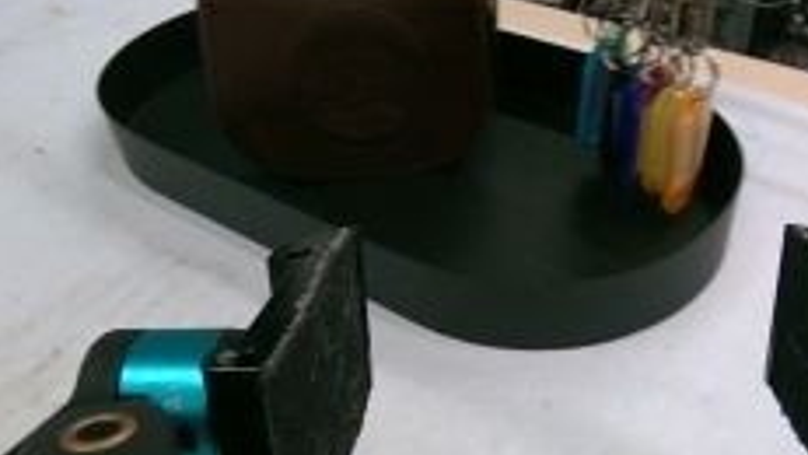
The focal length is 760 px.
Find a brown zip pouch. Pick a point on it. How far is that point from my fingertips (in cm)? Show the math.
Where the fingertips would meet: at (570, 369), depth ≈ 11.2 cm
Brown zip pouch: at (344, 36), depth ≈ 28.3 cm
Forward = object depth − fingertip depth = 28.3 − 11.2 = 17.1 cm
Right of the fingertips ≈ -7.1 cm
Down from the fingertips ≈ -11.4 cm
Straight-line distance = √(forward² + right² + down²) = √(17.1² + (-7.1)² + (-11.4)²) = 21.7 cm
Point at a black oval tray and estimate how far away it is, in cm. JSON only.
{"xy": [519, 260], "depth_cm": 28.4}
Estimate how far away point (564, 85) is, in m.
0.353
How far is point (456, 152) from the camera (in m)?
0.322
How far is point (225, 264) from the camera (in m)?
0.288
